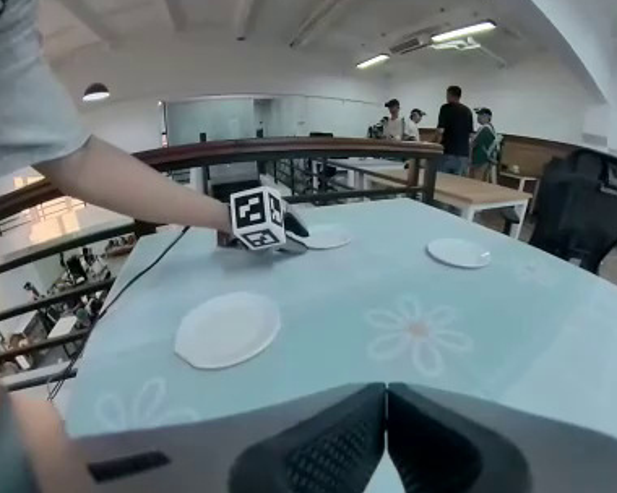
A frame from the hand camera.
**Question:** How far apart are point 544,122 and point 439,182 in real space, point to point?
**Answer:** 338 centimetres.

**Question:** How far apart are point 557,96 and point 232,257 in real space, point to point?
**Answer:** 493 centimetres.

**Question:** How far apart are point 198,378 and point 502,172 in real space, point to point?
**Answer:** 470 centimetres.

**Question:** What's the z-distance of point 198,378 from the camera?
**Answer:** 28 centimetres.

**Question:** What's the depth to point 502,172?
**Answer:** 322 centimetres.

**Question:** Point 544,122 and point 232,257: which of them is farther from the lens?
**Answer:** Point 544,122.

